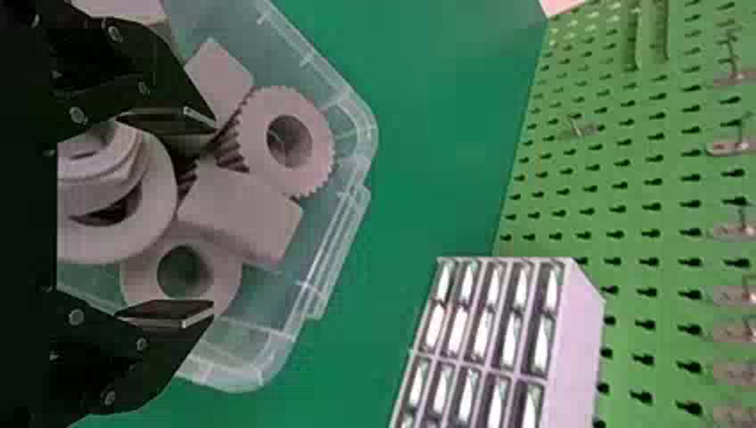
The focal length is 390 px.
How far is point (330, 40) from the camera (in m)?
0.547
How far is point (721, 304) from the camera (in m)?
0.503
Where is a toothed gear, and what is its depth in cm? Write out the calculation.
Location: (284, 138)
Edges: (239, 116), (333, 165)
Size in pixels = sqrt((333 - 239)**2 + (165 - 116)**2) = 106 px
True size ~ 10.1 cm
Distance from the camera = focal length * true size / size in pixels = 390 * 10.1 / 106 = 37.2 cm
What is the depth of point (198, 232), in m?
0.315
